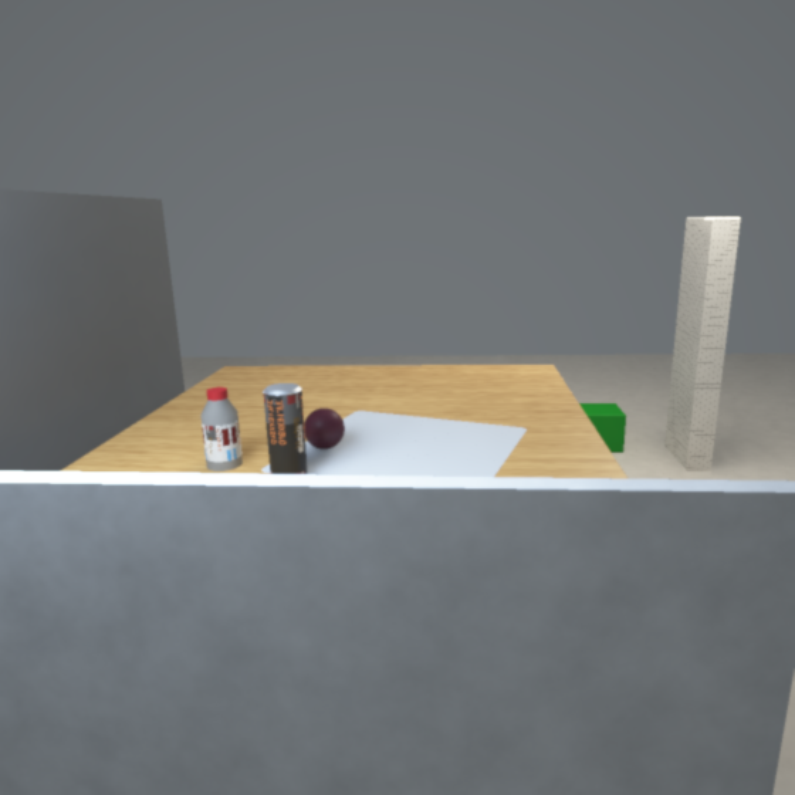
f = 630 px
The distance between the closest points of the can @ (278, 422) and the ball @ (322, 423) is 6.2 cm.
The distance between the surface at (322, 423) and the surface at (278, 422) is 12.8 cm.
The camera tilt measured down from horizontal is 16 deg.
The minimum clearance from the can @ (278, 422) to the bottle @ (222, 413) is 6.7 cm.
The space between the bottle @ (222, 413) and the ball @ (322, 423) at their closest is 10.0 cm.
